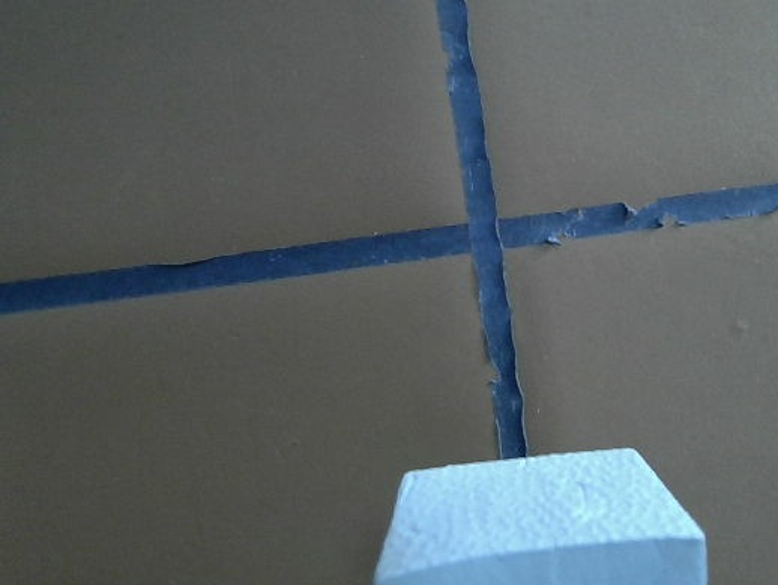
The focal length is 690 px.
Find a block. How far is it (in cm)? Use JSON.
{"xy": [572, 539], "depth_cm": 9.2}
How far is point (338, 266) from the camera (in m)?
0.224
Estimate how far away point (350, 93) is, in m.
0.226
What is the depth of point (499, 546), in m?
0.092
